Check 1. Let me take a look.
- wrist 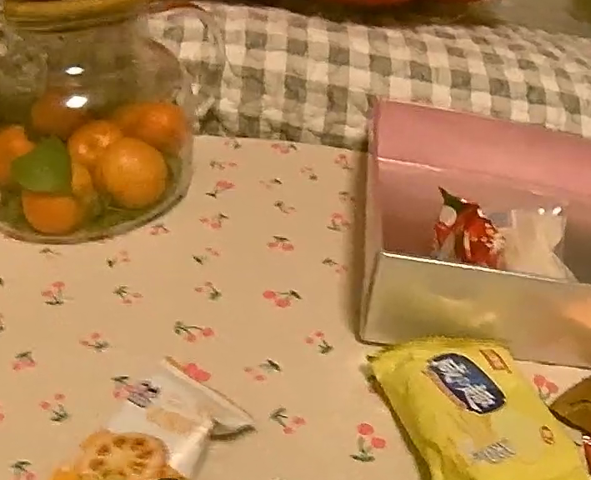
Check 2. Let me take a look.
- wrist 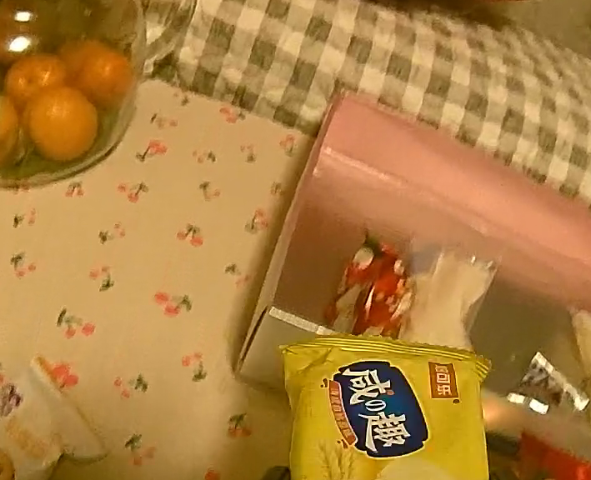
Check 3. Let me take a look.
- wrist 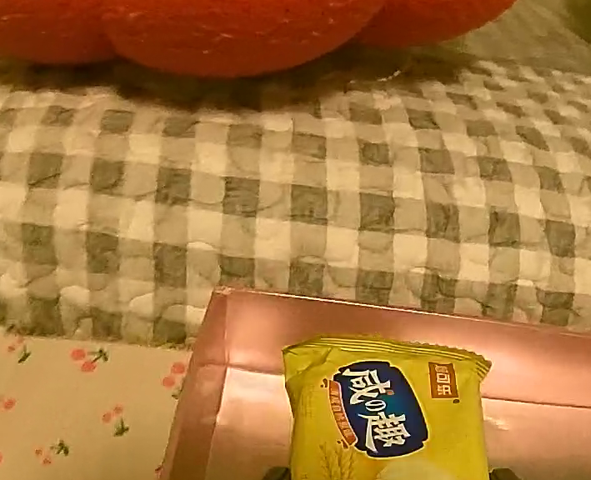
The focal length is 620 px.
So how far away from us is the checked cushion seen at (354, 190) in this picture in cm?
28.2
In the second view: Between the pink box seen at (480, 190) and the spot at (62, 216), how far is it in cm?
26.0
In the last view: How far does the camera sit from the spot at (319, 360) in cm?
16.8
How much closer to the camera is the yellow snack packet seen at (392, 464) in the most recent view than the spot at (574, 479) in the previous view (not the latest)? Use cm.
7.4
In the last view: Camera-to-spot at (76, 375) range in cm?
25.4
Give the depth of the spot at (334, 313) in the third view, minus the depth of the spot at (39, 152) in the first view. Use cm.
-6.3
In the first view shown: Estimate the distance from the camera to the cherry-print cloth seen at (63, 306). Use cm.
27.9
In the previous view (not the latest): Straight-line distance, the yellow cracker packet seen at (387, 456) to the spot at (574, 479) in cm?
12.1
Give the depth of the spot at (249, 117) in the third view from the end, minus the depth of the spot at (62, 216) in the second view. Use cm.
13.9
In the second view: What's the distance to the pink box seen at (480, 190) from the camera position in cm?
40.0
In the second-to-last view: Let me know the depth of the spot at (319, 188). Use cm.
37.5
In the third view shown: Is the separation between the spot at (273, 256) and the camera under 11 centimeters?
Nope
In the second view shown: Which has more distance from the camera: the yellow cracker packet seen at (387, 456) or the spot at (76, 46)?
spot at (76, 46)
